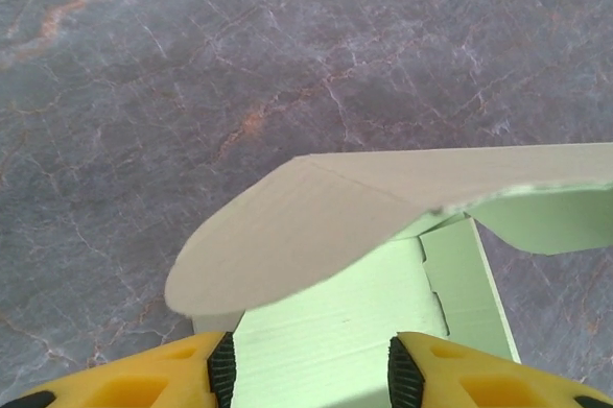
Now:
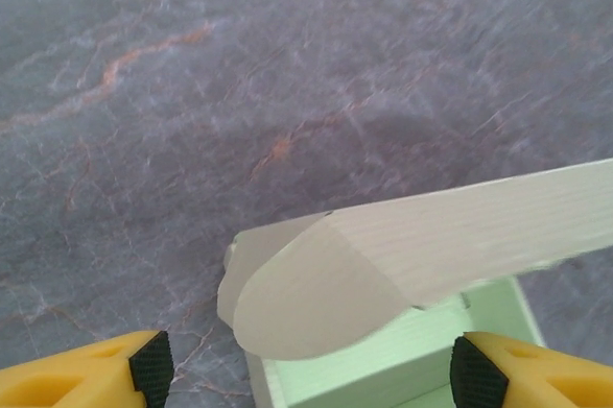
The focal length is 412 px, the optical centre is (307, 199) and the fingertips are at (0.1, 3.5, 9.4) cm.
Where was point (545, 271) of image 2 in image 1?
[519, 259]
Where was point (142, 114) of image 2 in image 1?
[91, 76]
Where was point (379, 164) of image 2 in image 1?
[359, 143]
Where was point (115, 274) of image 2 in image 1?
[59, 266]
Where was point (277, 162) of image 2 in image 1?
[248, 138]
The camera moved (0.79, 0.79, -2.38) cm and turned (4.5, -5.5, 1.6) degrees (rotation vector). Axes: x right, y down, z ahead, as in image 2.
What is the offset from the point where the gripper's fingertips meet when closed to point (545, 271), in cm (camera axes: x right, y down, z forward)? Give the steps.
Same point in image 1: (519, 259)
Lens distortion: small
With the camera's turn undone = (519, 259) rotated by (-4.5, 5.5, -1.6) degrees = (578, 290)
Disparity in x = 578 - 545 = 33 px
Pixels from centre = 578 - 307 = 271 px
Depth = (focal length × move right - pixels from centre × move ahead) / disparity = (412 × 0.79 - 271 × (-2.38)) / 33 = (325.48 - (-644.98)) / 33 = 970.46 / 33 = 29.4 cm
Right of the camera ≈ 17.2 cm
Down from the camera ≈ 5.2 cm
From the fingertips = (right, down, depth) - fingertips = (17.2, 5.2, 29.4) - (0.1, 3.5, 9.4) = (17.1, 1.7, 20.0) cm
Between the fingers? no
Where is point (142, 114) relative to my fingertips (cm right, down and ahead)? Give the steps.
Same point in image 1: (91, 76)
Lens distortion: small
With the camera's turn undone = (91, 76) rotated by (-4.5, 5.5, -1.6) degrees = (140, 120)
Disparity in y = 120 - 114 = 6 px, too small to triangulate
Depth by eye ≈ 24.7 cm
Right of the camera = (x - centre x) × depth / focal length = (142 - 307) × 24.7 / 412 = -9.9 cm
Down from the camera = (y - centre y) × depth / focal length = (114 - 199) × 24.7 / 412 = -5.1 cm
From the fingertips = (right, down, depth) - fingertips = (-9.9, -5.1, 24.7) - (0.1, 3.5, 9.4) = (-10.0, -8.6, 15.3) cm
Between the fingers? no
